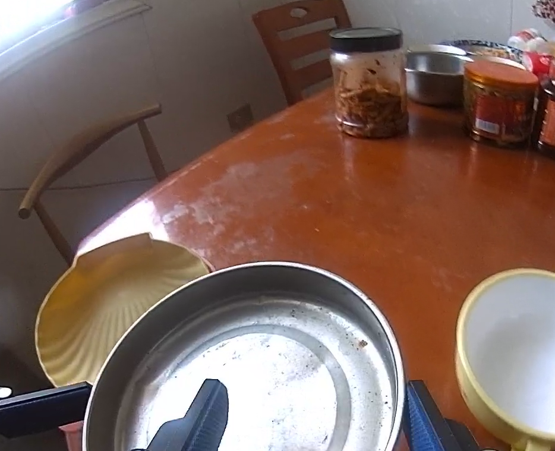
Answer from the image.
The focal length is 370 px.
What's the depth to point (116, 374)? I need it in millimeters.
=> approx. 153 mm
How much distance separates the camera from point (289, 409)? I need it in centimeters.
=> approx. 13.2 cm
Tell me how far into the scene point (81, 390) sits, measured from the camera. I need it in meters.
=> approx. 0.140 m
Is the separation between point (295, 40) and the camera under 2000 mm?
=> yes
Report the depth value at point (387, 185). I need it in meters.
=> approx. 0.371 m
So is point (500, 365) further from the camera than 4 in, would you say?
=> yes
